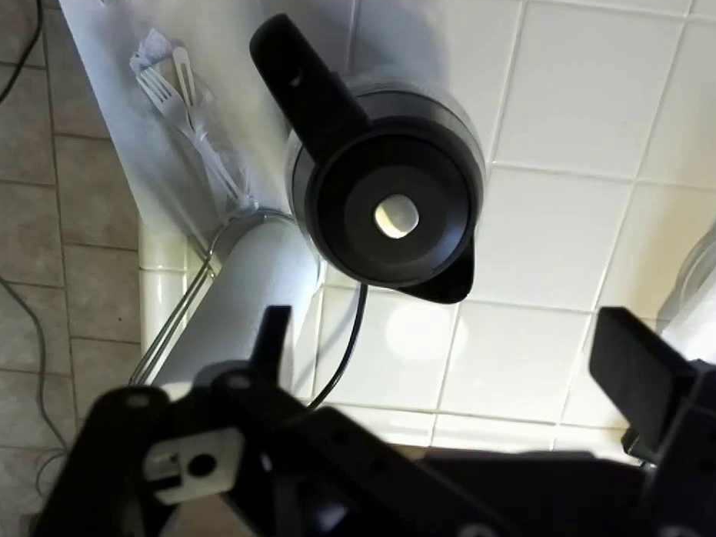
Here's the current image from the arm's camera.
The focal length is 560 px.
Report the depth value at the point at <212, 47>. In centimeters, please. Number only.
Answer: 53.1
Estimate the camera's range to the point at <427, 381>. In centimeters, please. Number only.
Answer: 67.6
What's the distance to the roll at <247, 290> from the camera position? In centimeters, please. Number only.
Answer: 44.4
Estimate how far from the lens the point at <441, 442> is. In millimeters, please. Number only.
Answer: 708
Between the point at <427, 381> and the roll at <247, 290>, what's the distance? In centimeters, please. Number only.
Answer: 31.1
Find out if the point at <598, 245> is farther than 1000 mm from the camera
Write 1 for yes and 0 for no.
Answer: 0
